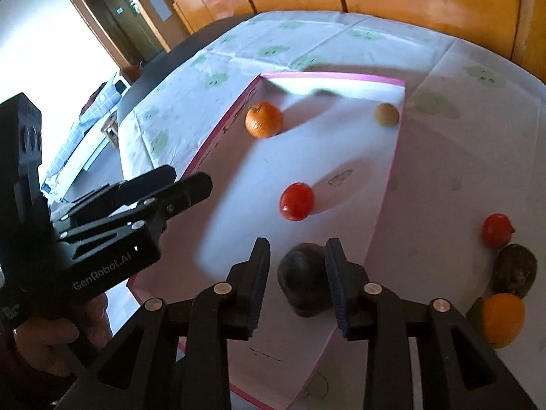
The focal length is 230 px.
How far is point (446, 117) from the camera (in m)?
0.199
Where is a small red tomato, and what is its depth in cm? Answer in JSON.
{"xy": [296, 202], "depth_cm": 17.2}
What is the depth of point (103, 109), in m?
1.418
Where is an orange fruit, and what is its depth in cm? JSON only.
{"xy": [263, 118], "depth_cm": 22.0}
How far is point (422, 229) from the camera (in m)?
0.158
